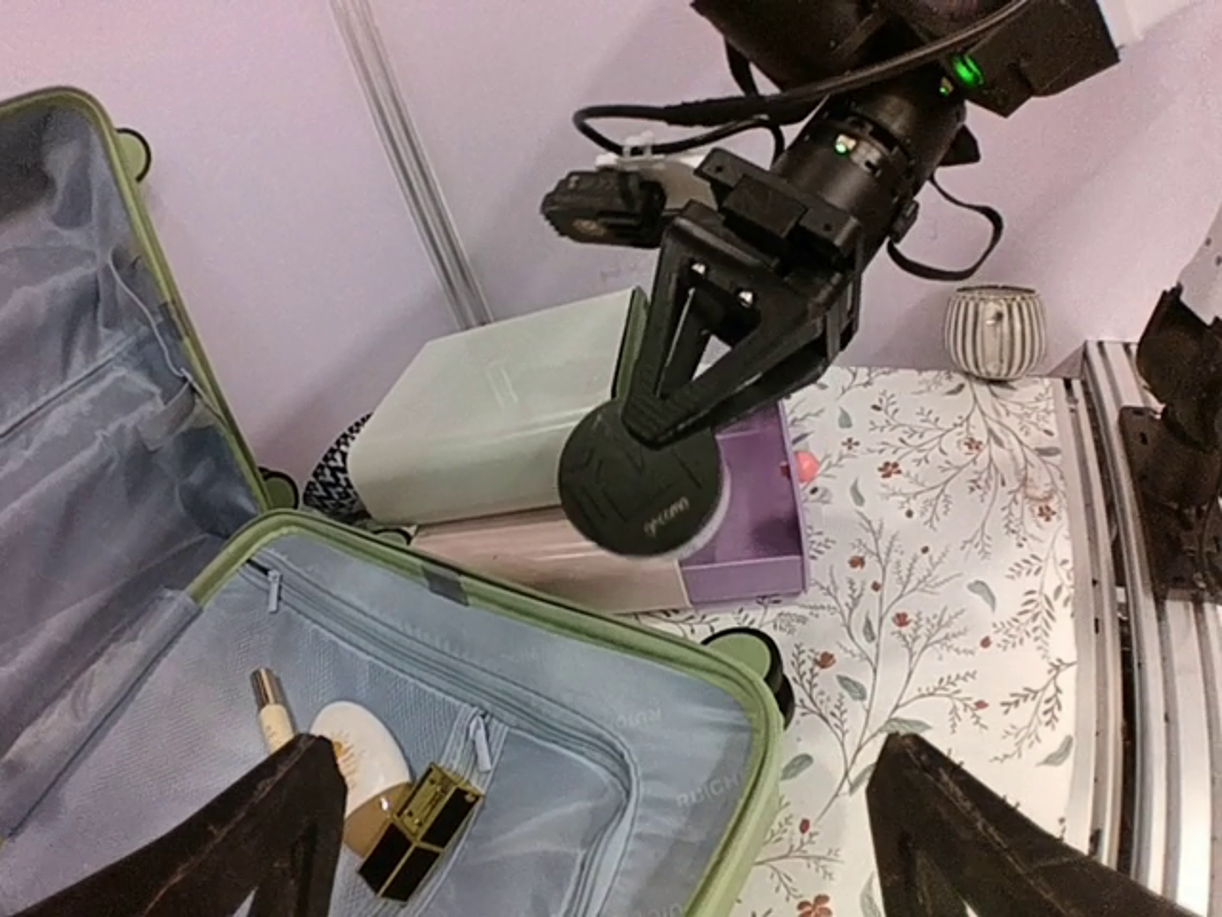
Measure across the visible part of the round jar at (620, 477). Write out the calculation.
Real span ≈ 6.6 cm
Opposite edges: (559, 457), (717, 510)
Span in pixels = sqrt((717 - 559)^2 + (510 - 457)^2) = 167 px
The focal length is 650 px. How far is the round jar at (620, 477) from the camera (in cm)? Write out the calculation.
Depth = focal length * real span / span in pixels = 650 * 6.6 / 167 = 25.7 cm
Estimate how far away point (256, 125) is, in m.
0.551
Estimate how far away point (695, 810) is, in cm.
22.4
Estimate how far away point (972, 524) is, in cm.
40.9
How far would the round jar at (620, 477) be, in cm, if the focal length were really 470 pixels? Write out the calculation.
Depth = focal length * real span / span in pixels = 470 * 6.6 / 167 = 18.6 cm
